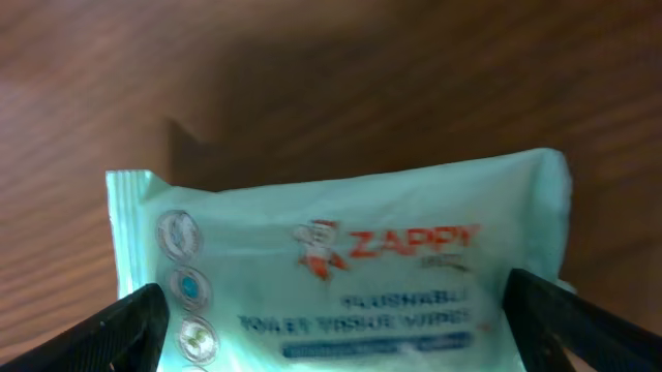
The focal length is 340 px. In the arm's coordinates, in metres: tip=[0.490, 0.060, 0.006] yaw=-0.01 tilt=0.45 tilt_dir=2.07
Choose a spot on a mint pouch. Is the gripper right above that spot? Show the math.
Mint pouch: pixel (338, 274)
Where the gripper would land: (327, 307)
Error right in the picture: about 0.004 m
Error up in the picture: about 0.012 m
Picture right, in the arm's axes = (cos(yaw), sin(yaw)) = (cos(-0.01), sin(-0.01)) = (1.000, -0.010)
Picture up, in the arm's axes = (-sin(yaw), cos(yaw)) = (0.010, 1.000)
Move = error right * picture right + error up * picture up = 0.004 * (1.000, -0.010) + 0.012 * (0.010, 1.000) = (0.004, 0.012) m
New position = tip + move = (0.490, 0.060) + (0.004, 0.012) = (0.494, 0.072) m
Length of the move = sqrt(0.004^2 + 0.012^2) = 0.013 m
Lined up (within 0.02 m)? 0.013 < 0.02, so yes
